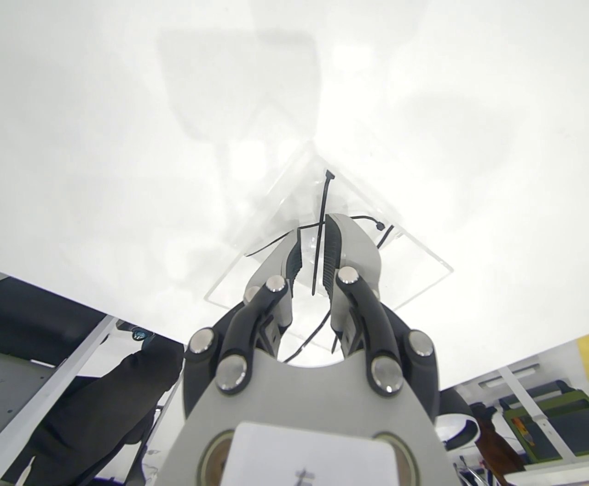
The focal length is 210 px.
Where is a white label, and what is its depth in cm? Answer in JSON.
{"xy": [264, 454], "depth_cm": 4.3}
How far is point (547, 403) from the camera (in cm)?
168.1
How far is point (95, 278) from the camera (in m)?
0.155
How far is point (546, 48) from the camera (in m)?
0.093
